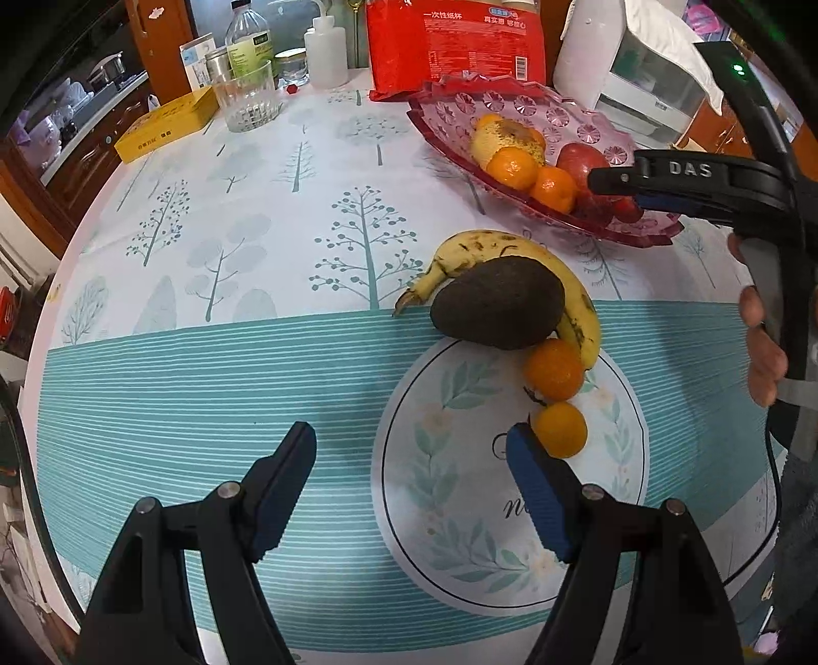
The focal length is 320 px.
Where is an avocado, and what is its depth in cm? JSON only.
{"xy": [506, 303], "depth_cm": 16.5}
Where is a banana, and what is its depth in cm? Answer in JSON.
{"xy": [464, 250], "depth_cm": 20.3}
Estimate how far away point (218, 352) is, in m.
0.19
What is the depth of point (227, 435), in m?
0.17
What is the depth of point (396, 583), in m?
0.15
